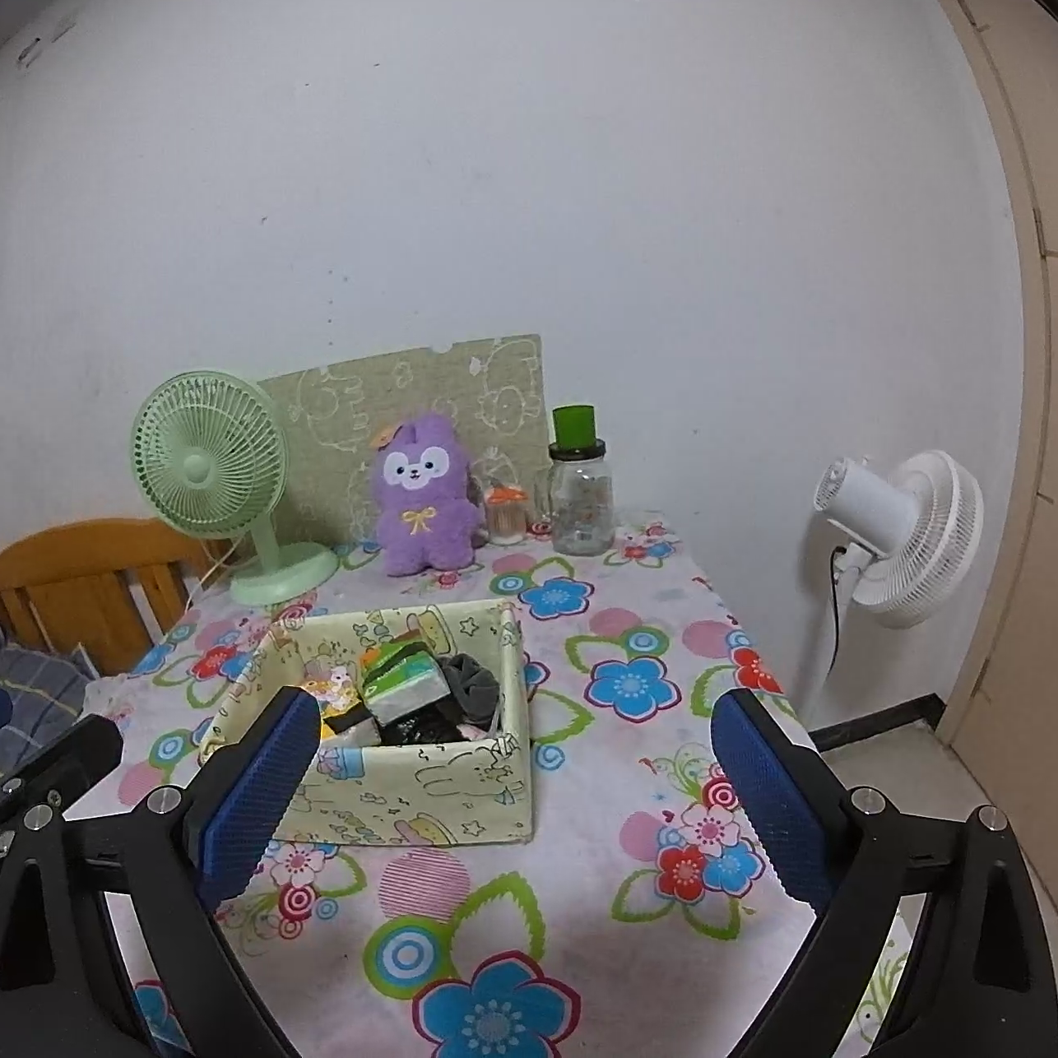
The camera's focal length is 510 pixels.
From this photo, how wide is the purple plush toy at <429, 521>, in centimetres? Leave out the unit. 12.6
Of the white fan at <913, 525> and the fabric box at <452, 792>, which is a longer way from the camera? white fan
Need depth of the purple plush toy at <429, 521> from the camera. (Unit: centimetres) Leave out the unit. 63.6
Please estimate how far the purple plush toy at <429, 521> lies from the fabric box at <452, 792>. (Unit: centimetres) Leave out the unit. 42.6
